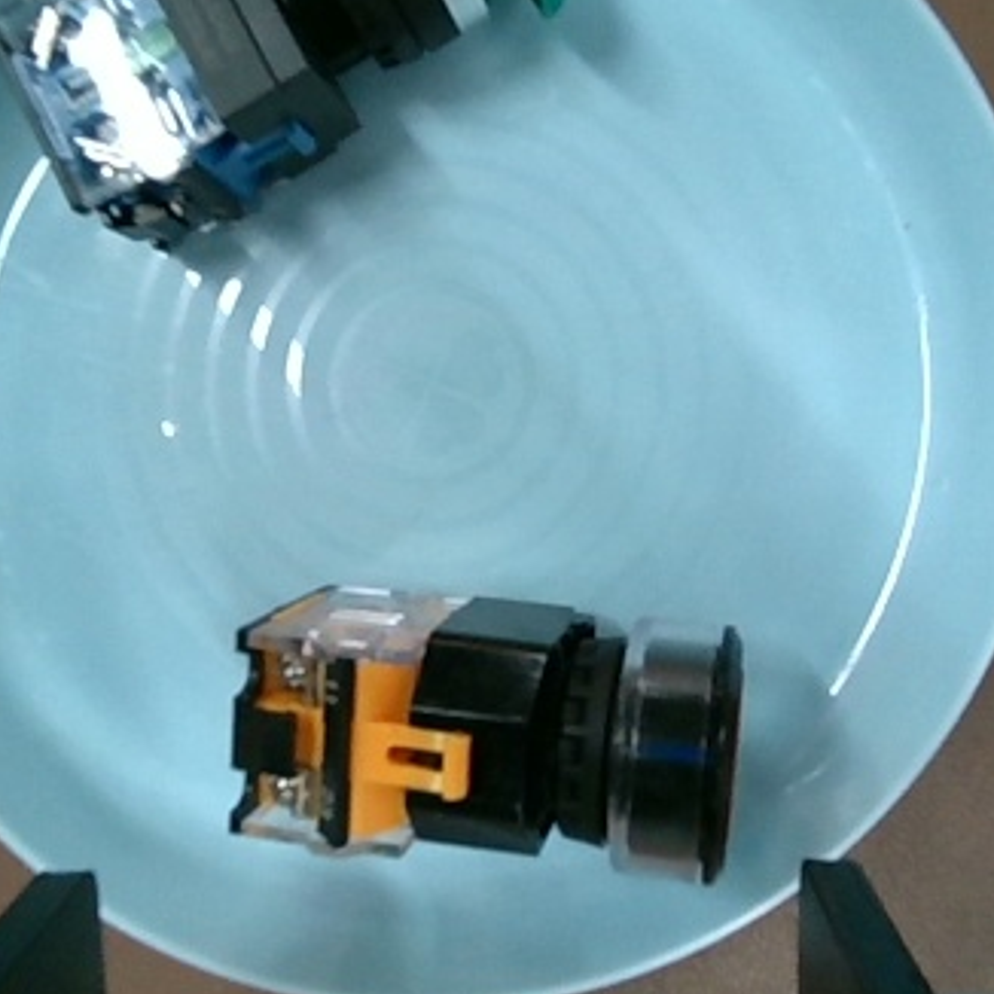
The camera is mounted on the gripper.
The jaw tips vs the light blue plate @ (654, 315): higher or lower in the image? lower
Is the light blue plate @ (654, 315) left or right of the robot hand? right
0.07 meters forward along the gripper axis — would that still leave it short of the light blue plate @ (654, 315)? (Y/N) N
